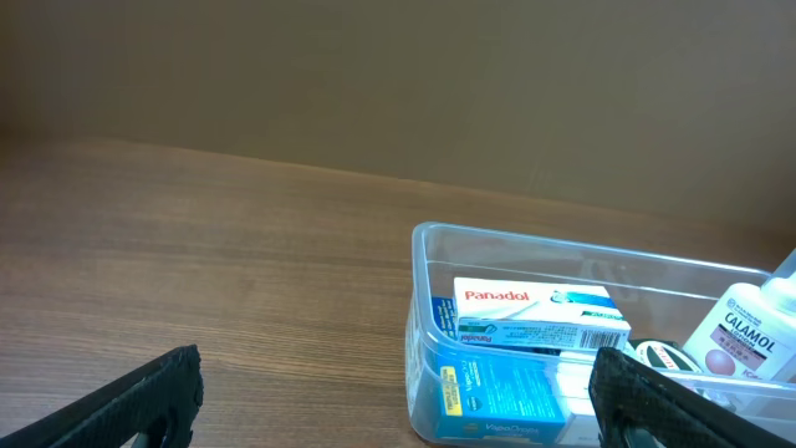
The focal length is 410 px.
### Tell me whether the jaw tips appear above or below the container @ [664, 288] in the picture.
below

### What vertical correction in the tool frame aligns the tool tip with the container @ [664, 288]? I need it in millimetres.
127 millimetres down

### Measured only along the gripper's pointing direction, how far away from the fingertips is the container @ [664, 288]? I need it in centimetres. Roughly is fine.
approximately 21 centimetres

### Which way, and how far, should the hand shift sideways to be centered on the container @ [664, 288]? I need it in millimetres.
227 millimetres to the right

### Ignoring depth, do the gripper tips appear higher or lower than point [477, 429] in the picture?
higher

